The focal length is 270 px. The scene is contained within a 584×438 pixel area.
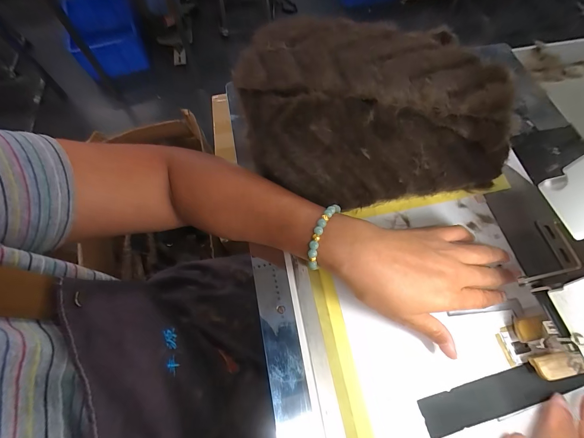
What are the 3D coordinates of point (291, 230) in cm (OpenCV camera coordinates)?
(0.0, 1.0, 23.3)

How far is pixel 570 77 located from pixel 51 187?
67.6cm

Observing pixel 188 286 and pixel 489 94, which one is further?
pixel 188 286

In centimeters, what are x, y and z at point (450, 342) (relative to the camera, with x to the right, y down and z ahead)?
(13.7, 10.7, 23.3)

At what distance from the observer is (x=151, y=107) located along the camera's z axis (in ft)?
4.585

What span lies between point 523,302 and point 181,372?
0.341 metres

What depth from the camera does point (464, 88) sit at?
266 millimetres

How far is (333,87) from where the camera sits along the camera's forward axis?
0.260 metres

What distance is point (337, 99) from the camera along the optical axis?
0.855ft

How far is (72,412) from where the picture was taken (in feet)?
0.549

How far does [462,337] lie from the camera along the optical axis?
26.2 cm

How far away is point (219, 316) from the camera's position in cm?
41.8

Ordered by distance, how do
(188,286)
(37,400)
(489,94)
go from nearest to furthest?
(37,400), (489,94), (188,286)

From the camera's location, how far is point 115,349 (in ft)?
0.617

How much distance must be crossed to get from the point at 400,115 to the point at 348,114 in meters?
0.057

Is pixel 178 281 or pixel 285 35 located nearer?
pixel 285 35

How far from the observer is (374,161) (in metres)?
0.268

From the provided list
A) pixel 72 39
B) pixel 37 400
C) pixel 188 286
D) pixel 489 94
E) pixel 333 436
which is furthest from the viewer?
pixel 72 39

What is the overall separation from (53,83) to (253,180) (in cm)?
173.5

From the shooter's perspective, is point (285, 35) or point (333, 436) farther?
point (285, 35)

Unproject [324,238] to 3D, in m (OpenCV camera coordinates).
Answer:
(0.027, 0.016, 0.224)

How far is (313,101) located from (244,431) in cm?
41.3

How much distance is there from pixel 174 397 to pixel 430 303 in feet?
0.742
